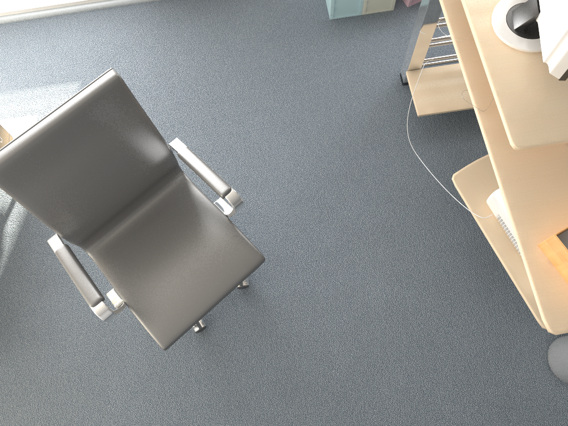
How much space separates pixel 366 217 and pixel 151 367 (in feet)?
4.00

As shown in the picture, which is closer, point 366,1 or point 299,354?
point 299,354

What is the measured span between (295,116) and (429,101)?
26.9 inches

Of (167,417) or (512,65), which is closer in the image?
(512,65)

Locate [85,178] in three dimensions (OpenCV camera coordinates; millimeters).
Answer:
(-649, -112, 1610)

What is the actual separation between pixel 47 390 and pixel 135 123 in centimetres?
136

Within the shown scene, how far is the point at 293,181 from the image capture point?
2.49 metres

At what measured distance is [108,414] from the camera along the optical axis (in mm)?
2152

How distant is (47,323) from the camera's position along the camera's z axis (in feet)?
7.54

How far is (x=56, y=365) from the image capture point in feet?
7.33

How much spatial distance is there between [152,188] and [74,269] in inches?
17.9

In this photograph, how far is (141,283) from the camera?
1794mm

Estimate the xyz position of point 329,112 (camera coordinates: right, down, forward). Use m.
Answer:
(0.24, -0.53, 2.61)

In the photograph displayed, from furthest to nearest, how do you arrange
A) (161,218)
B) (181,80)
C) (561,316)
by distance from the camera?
1. (181,80)
2. (161,218)
3. (561,316)

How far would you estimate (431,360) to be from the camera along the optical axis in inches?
85.4

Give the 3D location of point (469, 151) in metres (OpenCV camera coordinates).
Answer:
(0.94, -0.31, 2.50)

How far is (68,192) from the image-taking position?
1.60 meters

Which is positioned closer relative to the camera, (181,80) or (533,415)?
(533,415)

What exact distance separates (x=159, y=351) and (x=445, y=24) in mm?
1994

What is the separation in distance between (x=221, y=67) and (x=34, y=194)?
149 cm

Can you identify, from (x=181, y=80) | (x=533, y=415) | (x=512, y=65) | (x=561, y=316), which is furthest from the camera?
(x=181, y=80)

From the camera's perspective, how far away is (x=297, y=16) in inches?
112

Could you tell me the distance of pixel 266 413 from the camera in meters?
2.13
